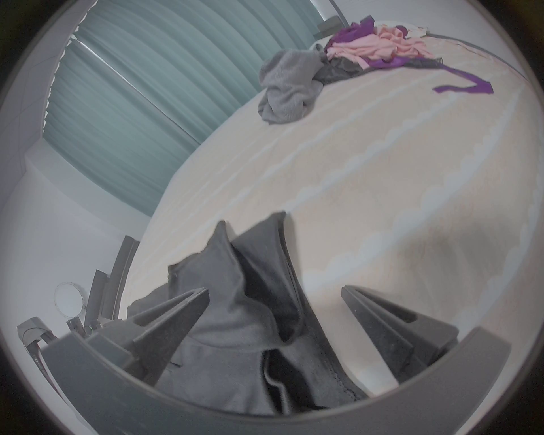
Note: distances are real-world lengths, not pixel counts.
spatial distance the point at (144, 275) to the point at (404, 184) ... 66.8 cm.
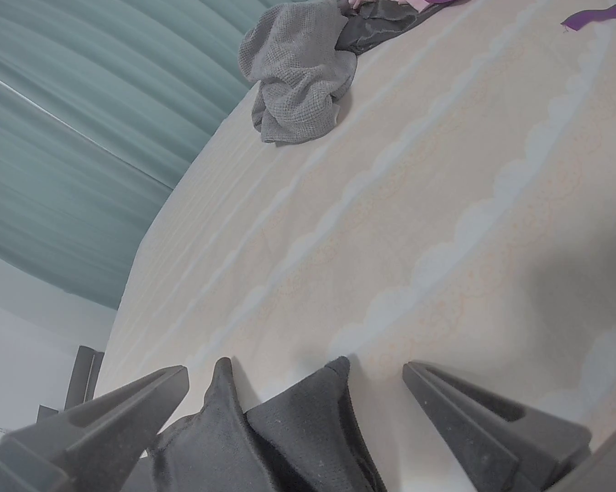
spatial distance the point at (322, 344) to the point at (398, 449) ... 6.3 cm.
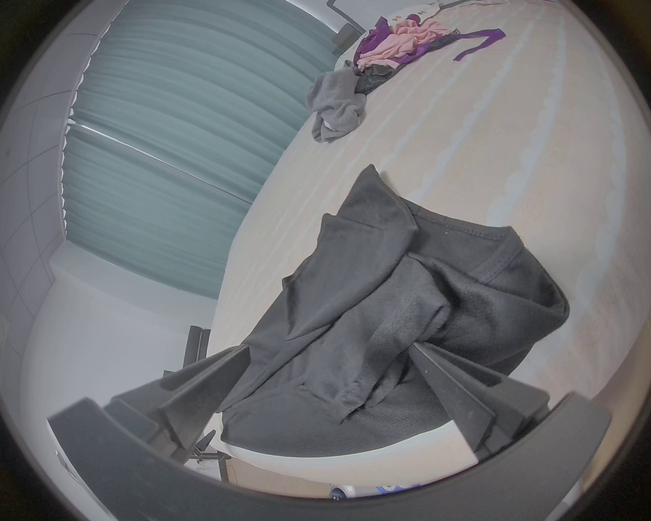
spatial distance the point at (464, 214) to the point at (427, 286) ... 6.9 cm.
